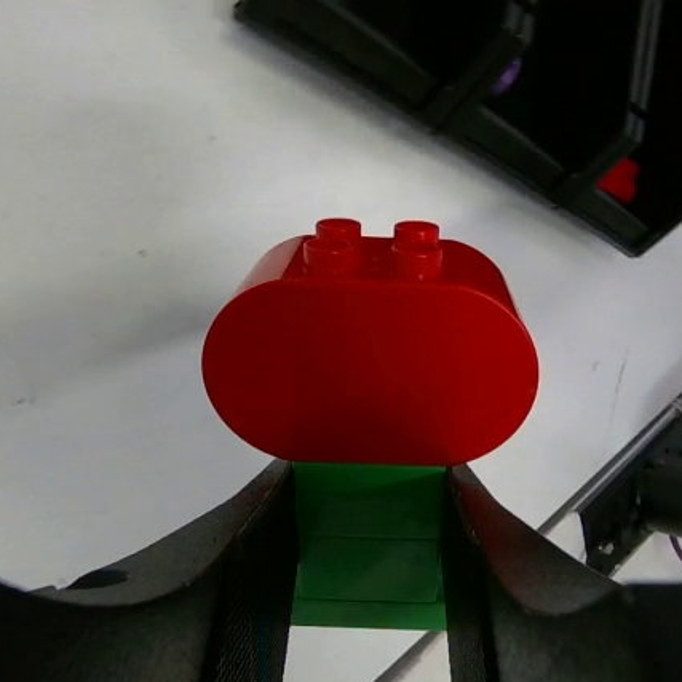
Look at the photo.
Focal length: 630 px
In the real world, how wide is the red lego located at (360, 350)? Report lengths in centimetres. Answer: 6.0 cm.
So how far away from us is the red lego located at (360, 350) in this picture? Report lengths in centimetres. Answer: 11.5 cm.
